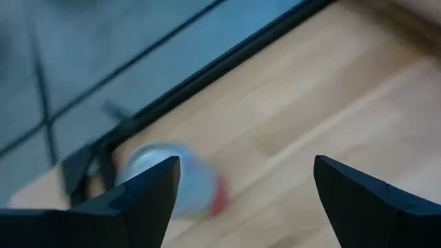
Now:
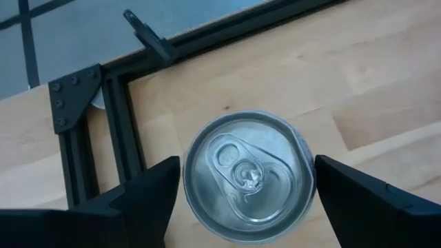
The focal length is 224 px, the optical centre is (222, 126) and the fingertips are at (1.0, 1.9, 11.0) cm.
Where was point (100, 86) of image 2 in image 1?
[92, 157]
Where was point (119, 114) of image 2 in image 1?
[107, 173]
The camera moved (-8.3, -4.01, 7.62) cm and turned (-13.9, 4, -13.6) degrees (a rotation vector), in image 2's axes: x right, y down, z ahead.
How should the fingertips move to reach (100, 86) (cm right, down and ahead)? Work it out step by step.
Match in image 1: (92, 157)
Lens distortion: small
Without the rotation = (92, 157) rotated by (13.9, -4, 13.6) degrees = (71, 68)
Disparity in x = 71 - 100 = -29 px
Pixels from centre = 71 - 222 = -151 px
Depth = (focal length * move right - pixels from centre * move ahead) / disparity = (224 * (-8.3) - (-151) * 7.62) / (-29) = (-1859.2 - (-1150.62)) / (-29) = -708.58 / (-29) = 24.4 cm
Right of the camera ~ -13.4 cm
Down from the camera ~ -4.4 cm
From the fingertips = (right, down, depth) - fingertips = (-13.4, -4.4, 24.4) - (1.0, 1.9, 11.0) = (-14.4, -6.3, 13.4) cm
If I closed now, would that point be between the fingertips? no
